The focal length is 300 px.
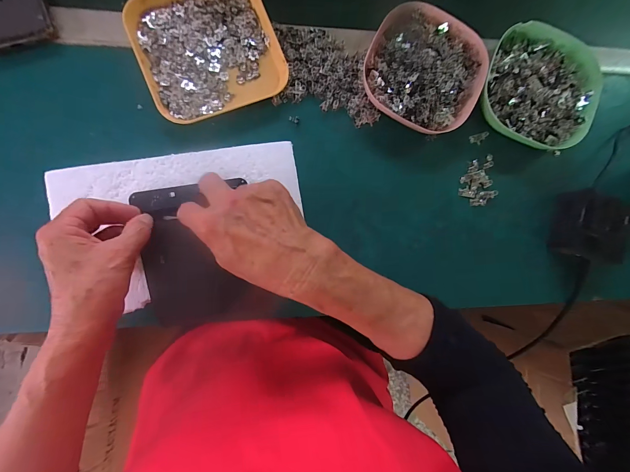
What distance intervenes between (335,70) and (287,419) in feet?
1.179

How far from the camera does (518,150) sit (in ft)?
1.215

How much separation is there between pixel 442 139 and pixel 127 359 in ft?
1.939

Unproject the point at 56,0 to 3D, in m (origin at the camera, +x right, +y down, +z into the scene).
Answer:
(-0.290, -0.264, 0.333)

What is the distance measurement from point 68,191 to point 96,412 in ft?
1.207

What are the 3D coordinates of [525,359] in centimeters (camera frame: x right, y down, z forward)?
(40.1, 23.5, 56.6)

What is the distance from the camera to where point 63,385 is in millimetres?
213

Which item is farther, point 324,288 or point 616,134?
point 616,134

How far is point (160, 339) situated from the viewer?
1.761 ft

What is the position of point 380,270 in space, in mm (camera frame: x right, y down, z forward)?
(77, 41, 350)

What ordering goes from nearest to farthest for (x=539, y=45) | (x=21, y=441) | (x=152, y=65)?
1. (x=21, y=441)
2. (x=152, y=65)
3. (x=539, y=45)

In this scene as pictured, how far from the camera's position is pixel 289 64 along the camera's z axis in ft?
1.096

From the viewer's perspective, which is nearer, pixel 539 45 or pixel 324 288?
pixel 324 288

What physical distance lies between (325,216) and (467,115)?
19.8 cm

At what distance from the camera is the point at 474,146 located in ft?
1.217

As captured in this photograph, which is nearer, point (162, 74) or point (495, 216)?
point (162, 74)

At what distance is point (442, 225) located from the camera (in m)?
0.359

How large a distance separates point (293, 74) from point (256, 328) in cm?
31.0

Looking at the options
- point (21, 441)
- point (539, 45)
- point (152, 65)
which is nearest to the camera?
point (21, 441)

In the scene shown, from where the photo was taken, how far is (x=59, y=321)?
0.214 metres

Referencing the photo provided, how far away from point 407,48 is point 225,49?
0.663 feet

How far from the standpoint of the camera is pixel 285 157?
32.3 cm

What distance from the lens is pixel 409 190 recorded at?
359 mm
